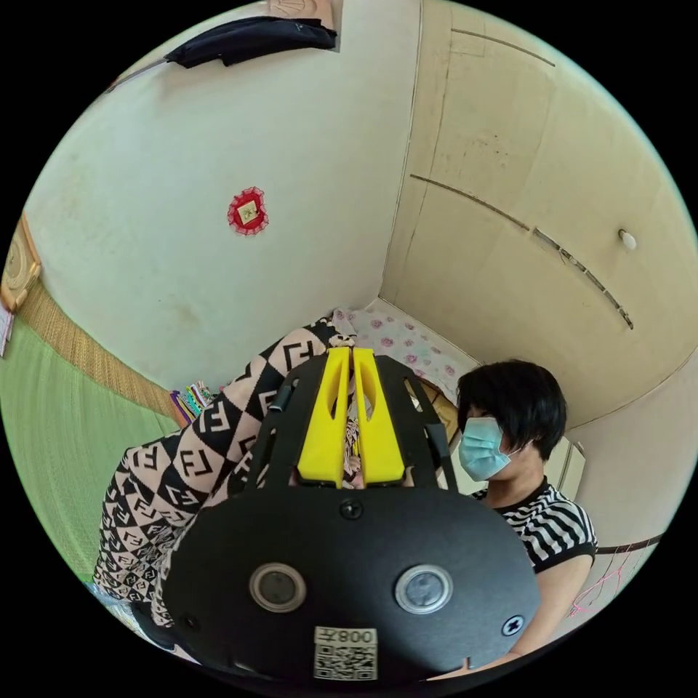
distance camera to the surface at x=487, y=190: 1.24 m
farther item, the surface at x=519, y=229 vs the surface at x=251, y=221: The surface at x=519, y=229
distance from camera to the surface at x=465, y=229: 1.63 m
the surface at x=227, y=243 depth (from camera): 0.93 m
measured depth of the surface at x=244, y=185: 0.77 m
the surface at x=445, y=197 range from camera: 1.53 m
